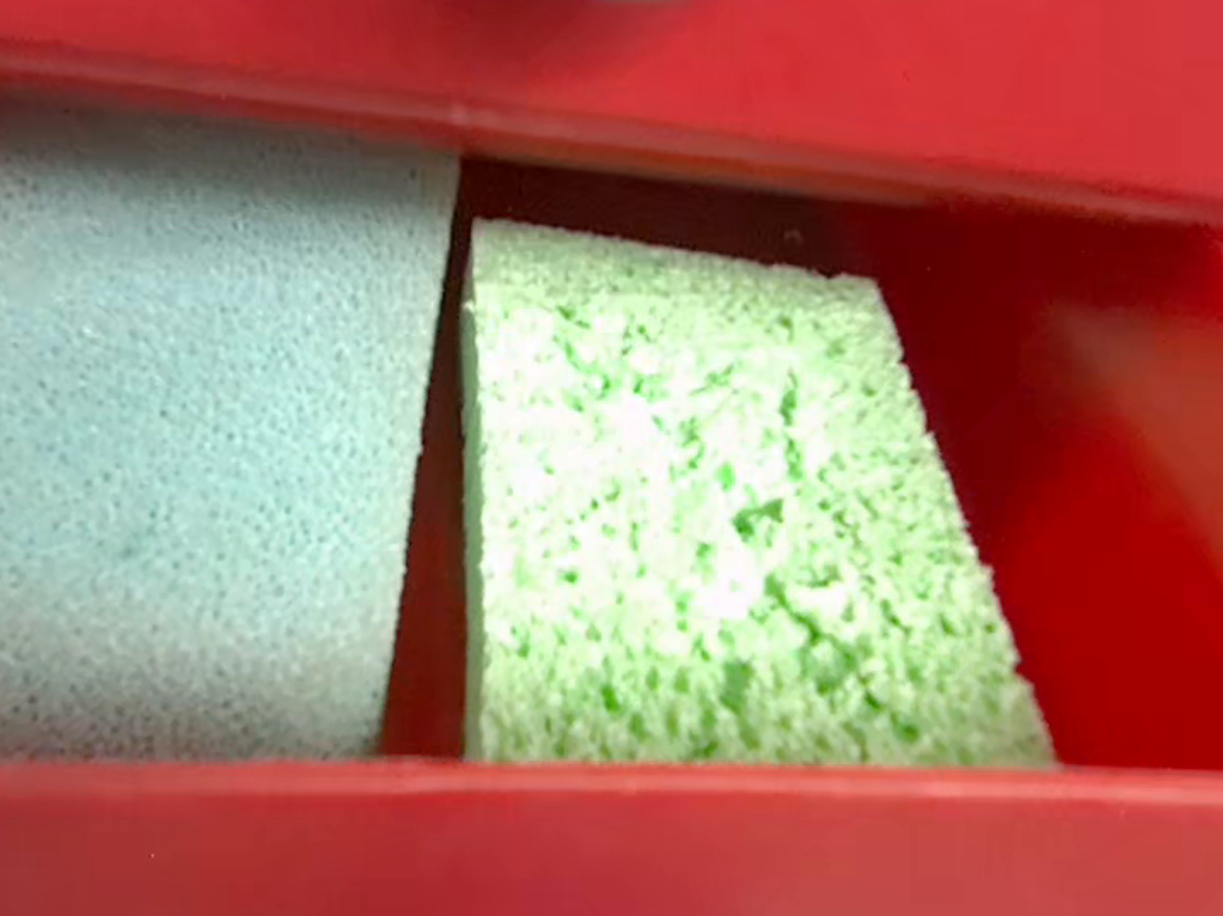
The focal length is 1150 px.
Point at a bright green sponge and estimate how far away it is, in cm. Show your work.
Pixel: (725, 568)
Edge pixels: (469, 493), (952, 493)
Size in the image = 952 - 469 = 483 px
True size ≈ 6.5 cm
Distance = focal length × true size / size in the image = 1150 × 6.5 / 483 = 15.5 cm
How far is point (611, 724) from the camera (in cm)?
12.7
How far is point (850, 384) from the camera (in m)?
0.161
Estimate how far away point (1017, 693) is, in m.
0.138
